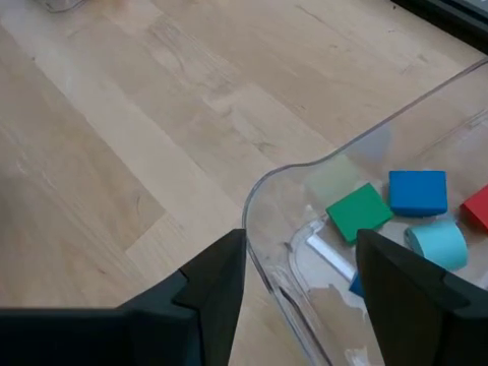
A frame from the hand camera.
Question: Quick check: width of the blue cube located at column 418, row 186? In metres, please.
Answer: 0.039 m

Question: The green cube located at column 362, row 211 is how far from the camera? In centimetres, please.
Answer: 23.6 cm

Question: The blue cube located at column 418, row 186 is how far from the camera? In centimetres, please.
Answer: 23.6 cm

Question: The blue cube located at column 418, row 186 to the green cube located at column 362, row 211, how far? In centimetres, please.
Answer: 4.4 cm

